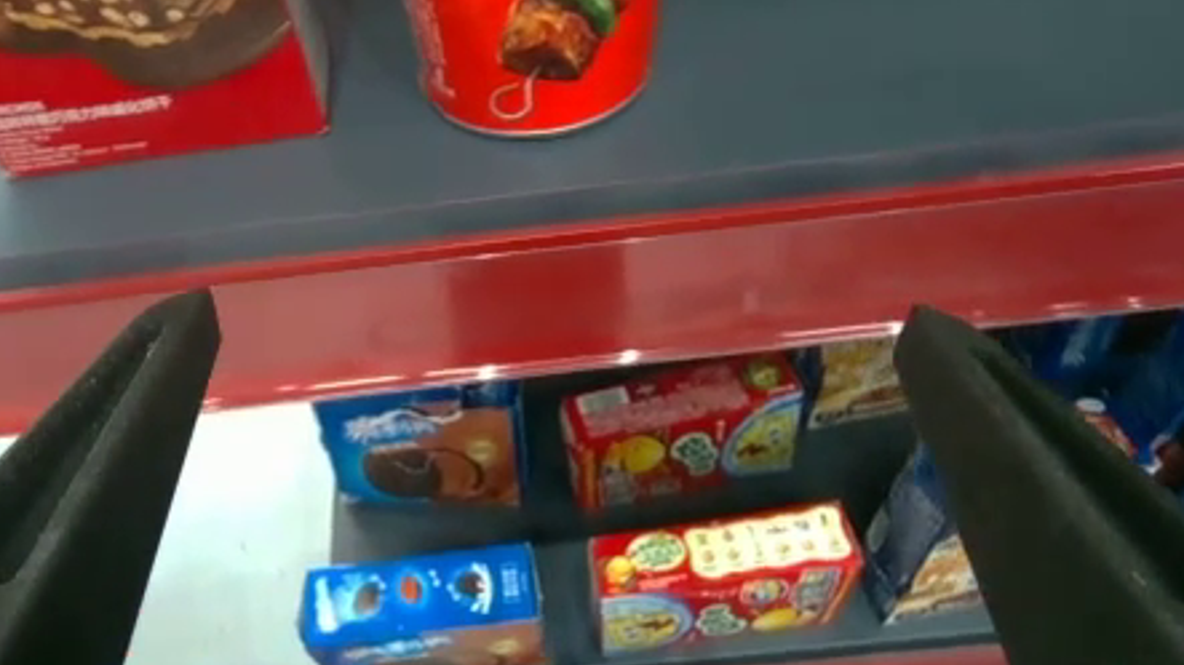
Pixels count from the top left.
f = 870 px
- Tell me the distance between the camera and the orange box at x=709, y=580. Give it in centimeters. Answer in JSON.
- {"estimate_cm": 50.1}
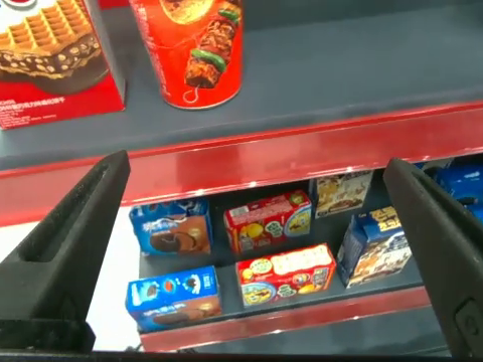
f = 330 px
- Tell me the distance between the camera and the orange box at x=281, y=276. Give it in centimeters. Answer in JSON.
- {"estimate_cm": 50.4}
